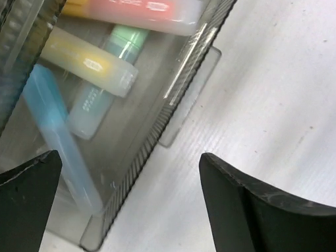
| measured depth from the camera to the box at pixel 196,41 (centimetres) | 21 |
